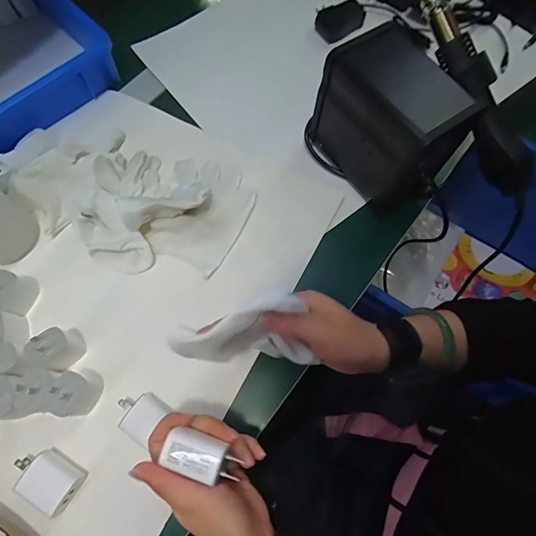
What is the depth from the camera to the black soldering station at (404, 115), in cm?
45.9
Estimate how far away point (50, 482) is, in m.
0.358
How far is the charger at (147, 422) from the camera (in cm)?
39.3
